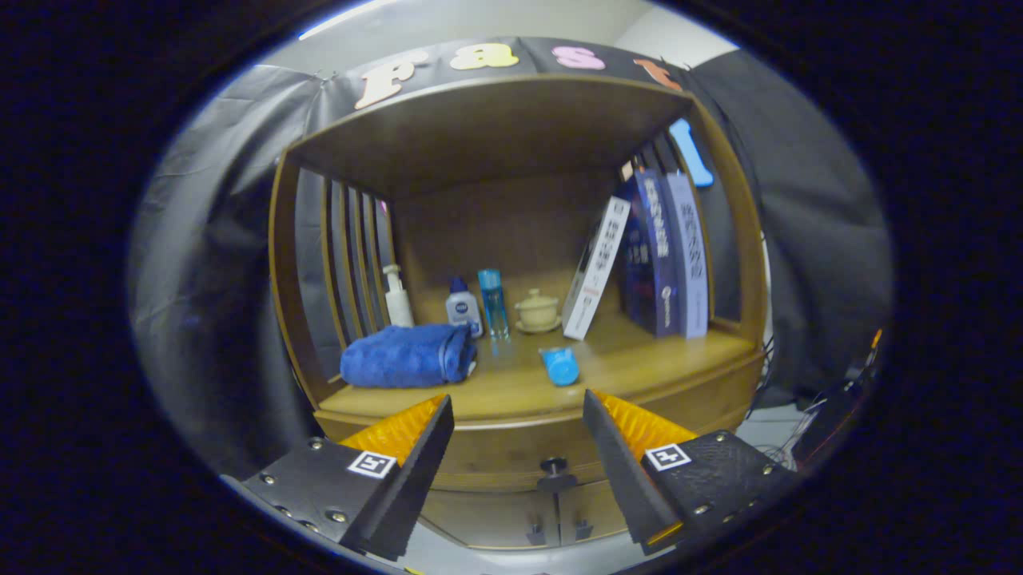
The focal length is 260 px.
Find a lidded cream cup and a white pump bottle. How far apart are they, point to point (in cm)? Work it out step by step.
Lidded cream cup: pixel (536, 311), depth ≈ 44.1 cm
White pump bottle: pixel (397, 297), depth ≈ 44.4 cm
Offset in the image plane ≈ 25.3 cm
Depth offset = 44.4 − 44.1 = 0.3 cm
Distance = √(offset in the image plane² + depth offset²) = √(25.3² + 0.3²) = 25.3 cm
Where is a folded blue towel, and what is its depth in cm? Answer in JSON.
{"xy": [408, 357], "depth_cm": 27.4}
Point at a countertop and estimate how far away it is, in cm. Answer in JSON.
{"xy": [640, 359], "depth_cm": 27.4}
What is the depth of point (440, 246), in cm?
53.1
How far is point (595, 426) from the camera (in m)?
0.115
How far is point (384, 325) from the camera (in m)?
0.430
